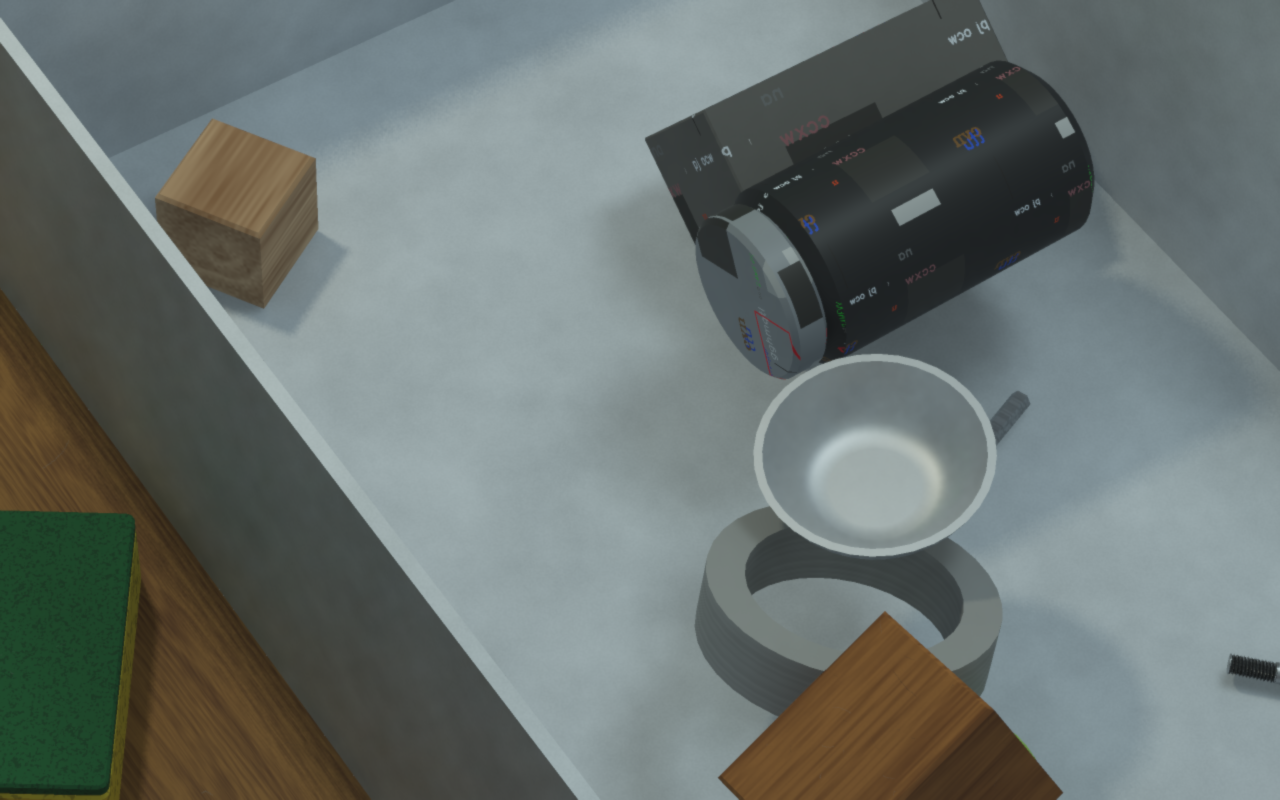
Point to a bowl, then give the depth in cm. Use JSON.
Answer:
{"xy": [875, 456], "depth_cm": 126.4}

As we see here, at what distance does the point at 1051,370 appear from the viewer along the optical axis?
1380 mm

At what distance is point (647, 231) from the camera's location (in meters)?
1.412

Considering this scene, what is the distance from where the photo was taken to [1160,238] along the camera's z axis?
4.646 ft

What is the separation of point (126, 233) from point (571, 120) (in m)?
0.288

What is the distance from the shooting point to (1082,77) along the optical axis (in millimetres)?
1413

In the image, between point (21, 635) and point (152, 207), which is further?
point (152, 207)

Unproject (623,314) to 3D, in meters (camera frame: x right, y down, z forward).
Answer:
(-0.006, -0.033, 1.386)

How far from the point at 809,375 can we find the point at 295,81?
0.991 feet

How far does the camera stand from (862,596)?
131.2 centimetres

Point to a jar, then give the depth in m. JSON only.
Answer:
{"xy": [896, 219], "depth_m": 1.274}

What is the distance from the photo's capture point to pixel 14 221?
1322 mm

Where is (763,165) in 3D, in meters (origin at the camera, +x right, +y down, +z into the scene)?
(0.046, -0.087, 1.335)

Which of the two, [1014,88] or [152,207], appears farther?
[152,207]

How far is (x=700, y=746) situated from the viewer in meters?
1.270

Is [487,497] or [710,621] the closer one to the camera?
[710,621]

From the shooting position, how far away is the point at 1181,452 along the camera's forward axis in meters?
1.359

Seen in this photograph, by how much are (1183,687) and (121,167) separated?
46.4 centimetres

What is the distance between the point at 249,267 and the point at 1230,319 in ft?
1.251
